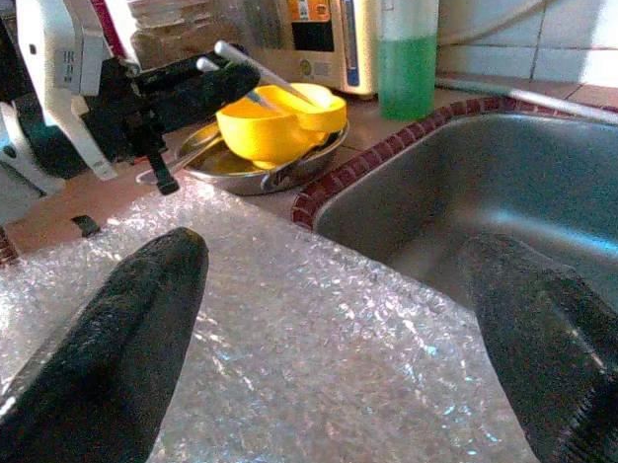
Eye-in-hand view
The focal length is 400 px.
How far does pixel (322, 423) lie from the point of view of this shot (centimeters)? 14.8 cm
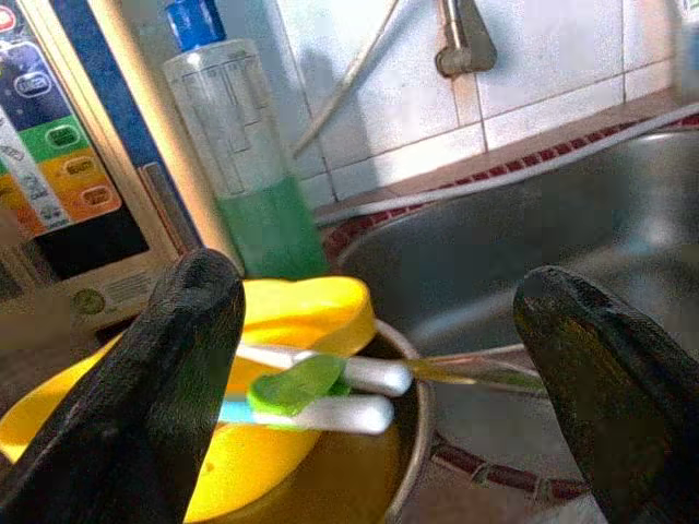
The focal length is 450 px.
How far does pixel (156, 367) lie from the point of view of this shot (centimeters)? 6.3 cm
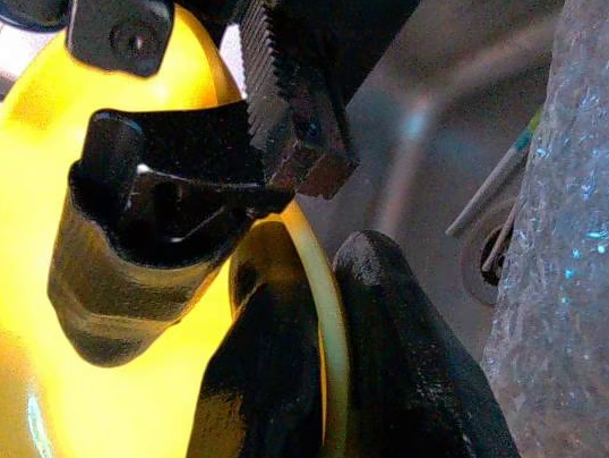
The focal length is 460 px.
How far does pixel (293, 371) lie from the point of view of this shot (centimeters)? 6.0 cm
